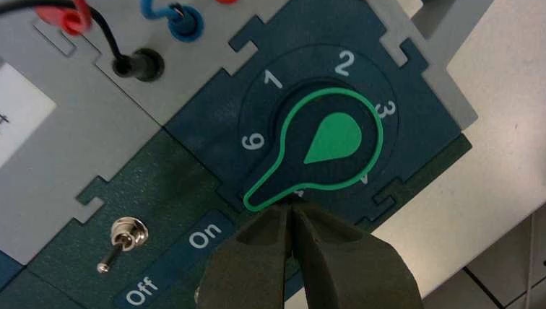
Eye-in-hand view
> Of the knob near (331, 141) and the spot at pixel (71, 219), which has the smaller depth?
knob near (331, 141)
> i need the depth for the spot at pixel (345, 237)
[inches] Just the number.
3.6
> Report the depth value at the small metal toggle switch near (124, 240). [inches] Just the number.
5.7
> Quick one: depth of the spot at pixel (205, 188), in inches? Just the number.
5.9
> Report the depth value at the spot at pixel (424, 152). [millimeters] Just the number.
154
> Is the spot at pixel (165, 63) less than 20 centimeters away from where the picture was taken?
Yes
